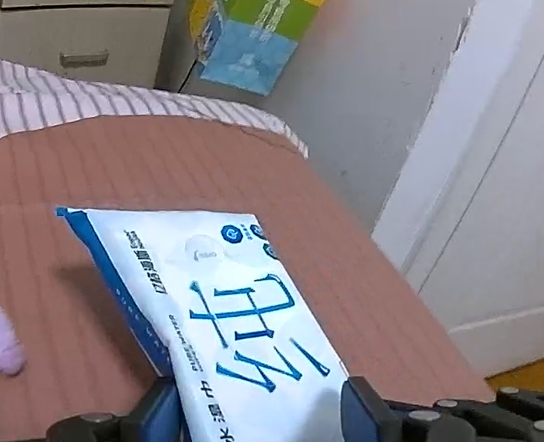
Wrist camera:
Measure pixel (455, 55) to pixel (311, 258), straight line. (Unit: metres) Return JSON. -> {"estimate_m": 0.377}
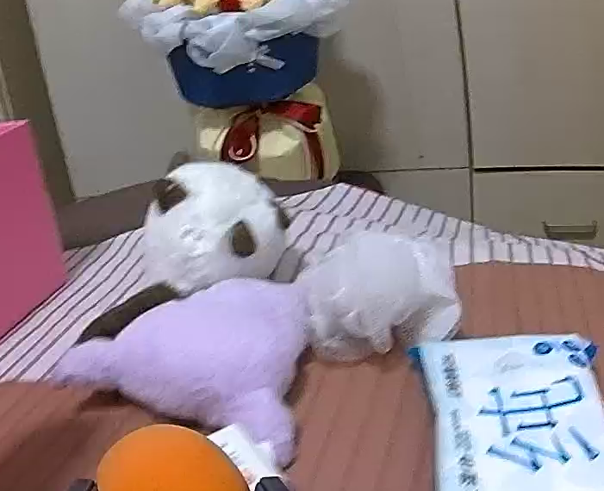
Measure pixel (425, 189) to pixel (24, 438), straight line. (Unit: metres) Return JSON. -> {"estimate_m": 0.898}
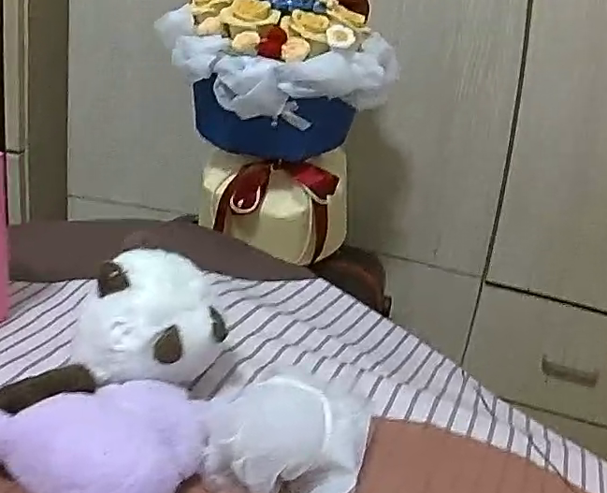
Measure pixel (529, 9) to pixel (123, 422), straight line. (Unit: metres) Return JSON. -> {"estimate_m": 0.859}
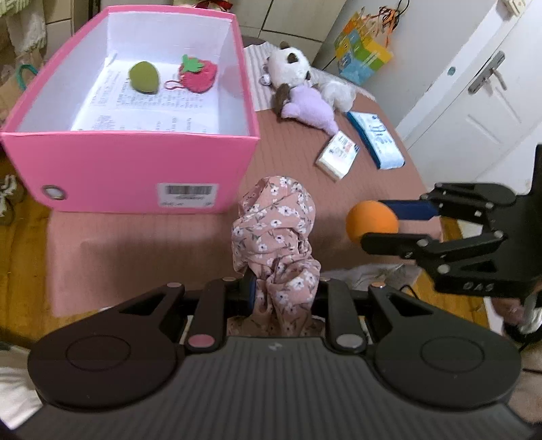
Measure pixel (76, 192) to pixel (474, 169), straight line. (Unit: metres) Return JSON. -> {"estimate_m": 1.660}
